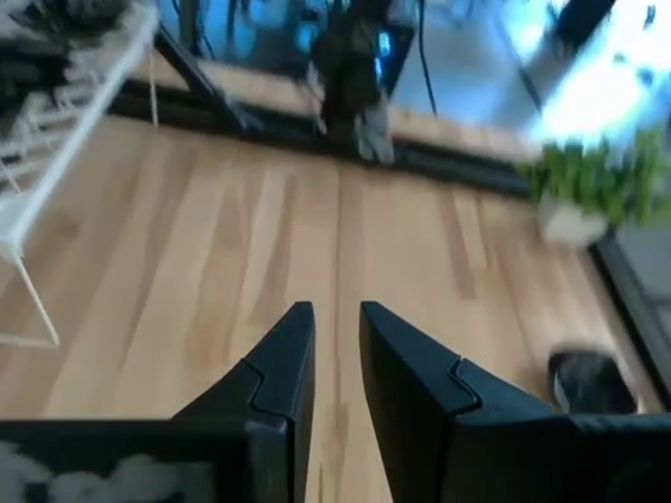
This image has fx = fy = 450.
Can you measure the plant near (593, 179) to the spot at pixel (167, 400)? 20.1 inches
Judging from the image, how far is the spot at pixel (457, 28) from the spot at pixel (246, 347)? 143.3 inches
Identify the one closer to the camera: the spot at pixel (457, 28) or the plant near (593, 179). the plant near (593, 179)
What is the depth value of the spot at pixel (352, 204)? 23.1 inches
